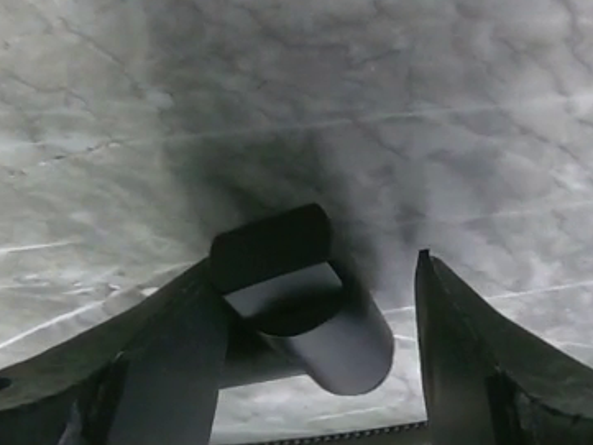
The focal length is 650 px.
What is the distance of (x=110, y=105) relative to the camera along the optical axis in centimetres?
11.0

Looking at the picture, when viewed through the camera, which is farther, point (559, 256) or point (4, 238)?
point (559, 256)

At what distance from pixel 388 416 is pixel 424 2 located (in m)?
0.19

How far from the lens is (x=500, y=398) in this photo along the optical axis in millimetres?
71

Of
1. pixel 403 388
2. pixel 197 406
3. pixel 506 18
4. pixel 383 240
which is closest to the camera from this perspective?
pixel 506 18

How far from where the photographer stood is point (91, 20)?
9.6 centimetres

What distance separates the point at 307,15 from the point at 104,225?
0.07m

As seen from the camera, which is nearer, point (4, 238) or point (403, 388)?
point (4, 238)

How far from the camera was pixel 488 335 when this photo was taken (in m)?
0.09

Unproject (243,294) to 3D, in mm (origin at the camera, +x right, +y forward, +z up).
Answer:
(-10, 132, -14)

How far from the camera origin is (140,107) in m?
0.11

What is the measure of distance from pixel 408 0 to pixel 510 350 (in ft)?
0.18

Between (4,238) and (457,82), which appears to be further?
(4,238)

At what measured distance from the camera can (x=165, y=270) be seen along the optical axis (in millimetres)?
152

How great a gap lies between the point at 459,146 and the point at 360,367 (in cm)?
6.2

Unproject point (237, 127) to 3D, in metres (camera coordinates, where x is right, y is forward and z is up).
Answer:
(-0.010, 0.116, 0.017)

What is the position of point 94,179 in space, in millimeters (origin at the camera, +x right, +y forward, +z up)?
(-38, 125, 8)

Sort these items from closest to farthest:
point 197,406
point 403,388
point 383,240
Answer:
point 197,406 → point 383,240 → point 403,388

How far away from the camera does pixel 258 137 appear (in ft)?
0.39

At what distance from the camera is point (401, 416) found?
0.25m

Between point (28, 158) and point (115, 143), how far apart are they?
0.02 metres

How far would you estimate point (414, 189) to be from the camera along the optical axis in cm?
13.4

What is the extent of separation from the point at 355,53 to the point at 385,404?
0.545 ft
